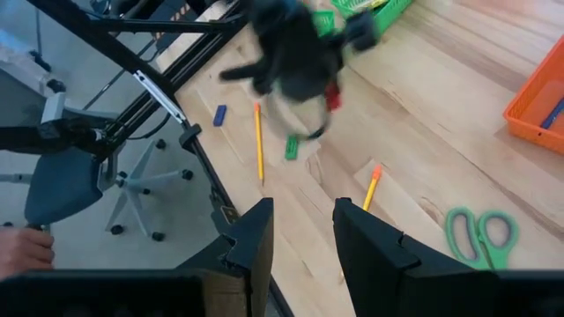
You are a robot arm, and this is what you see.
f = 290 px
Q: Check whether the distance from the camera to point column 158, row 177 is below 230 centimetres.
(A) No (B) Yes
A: B
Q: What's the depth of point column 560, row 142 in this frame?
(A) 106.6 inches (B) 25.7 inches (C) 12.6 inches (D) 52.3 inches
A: C
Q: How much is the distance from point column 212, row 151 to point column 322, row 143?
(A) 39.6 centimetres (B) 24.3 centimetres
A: B
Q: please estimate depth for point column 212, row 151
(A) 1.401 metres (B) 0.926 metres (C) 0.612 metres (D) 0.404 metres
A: C
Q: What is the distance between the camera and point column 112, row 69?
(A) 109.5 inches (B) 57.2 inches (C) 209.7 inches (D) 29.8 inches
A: A
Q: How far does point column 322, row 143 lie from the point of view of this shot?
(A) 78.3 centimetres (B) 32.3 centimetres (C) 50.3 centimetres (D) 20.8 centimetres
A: C
